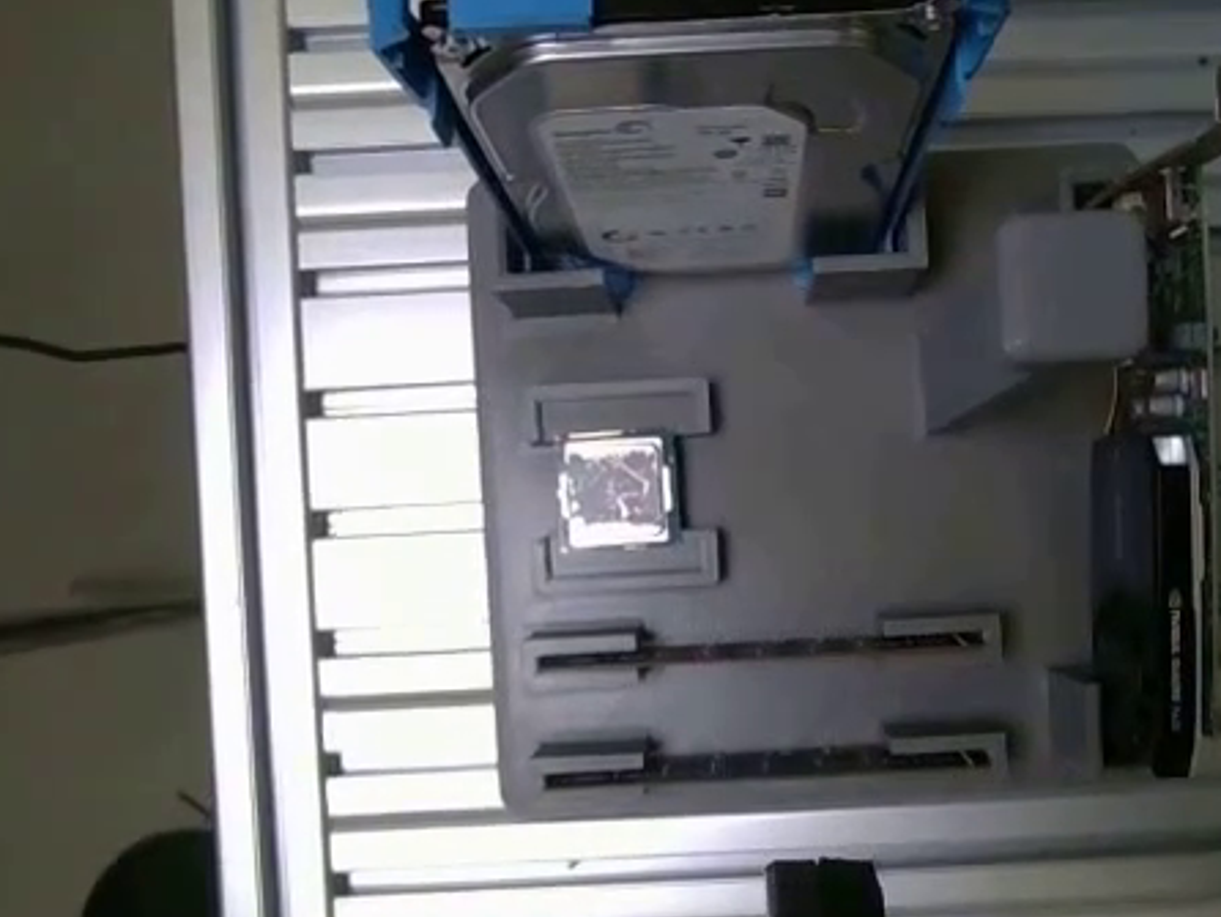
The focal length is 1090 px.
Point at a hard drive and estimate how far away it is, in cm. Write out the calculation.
Position in the image: (685, 105)
Edge pixels: (425, 105), (964, 85)
Size in pixels = sqrt((964 - 425)**2 + (105 - 85)**2) = 539 px
Actual size ~ 11.0 cm
Distance from the camera = focal length * actual size / size in pixels = 1090 * 11.0 / 539 = 22.2 cm
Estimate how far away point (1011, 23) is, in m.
0.351
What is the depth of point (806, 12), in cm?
19.8
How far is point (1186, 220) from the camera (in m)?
0.270
